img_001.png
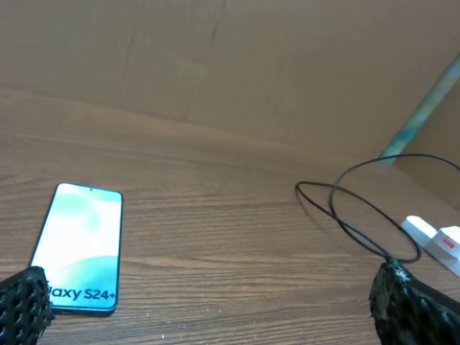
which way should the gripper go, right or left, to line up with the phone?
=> left
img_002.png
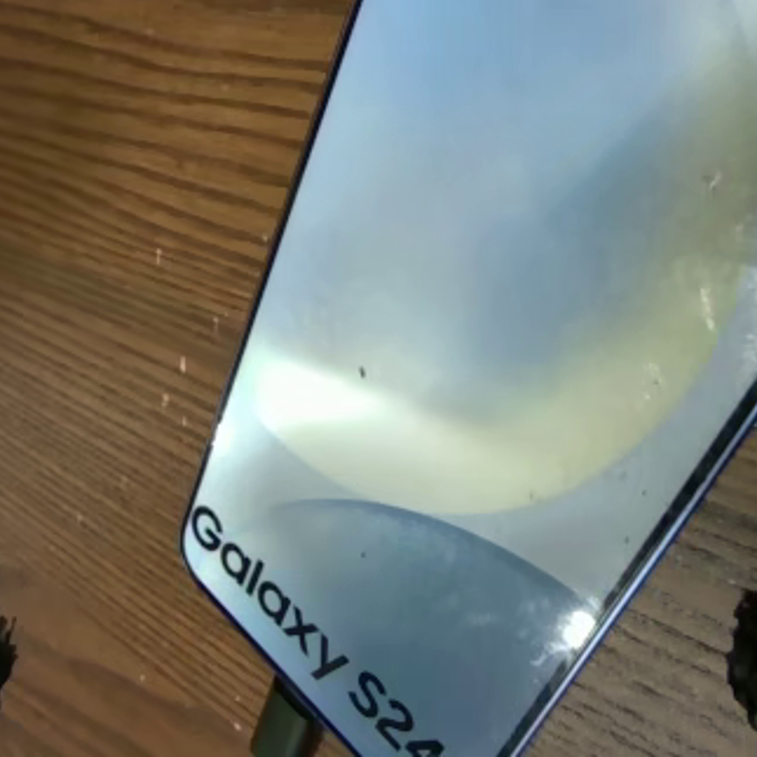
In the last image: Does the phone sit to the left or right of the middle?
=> right
